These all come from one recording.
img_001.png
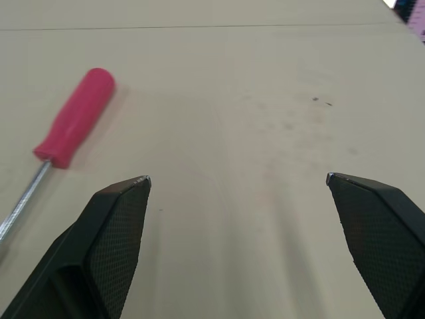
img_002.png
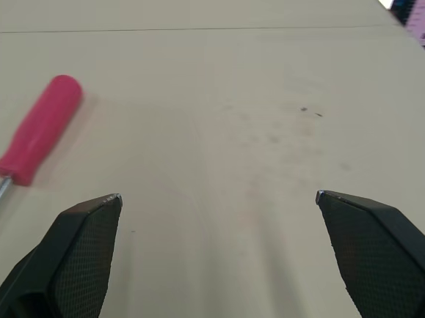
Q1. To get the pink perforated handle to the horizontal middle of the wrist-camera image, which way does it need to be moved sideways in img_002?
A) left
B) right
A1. B)

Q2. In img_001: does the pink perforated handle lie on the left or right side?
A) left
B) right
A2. A)

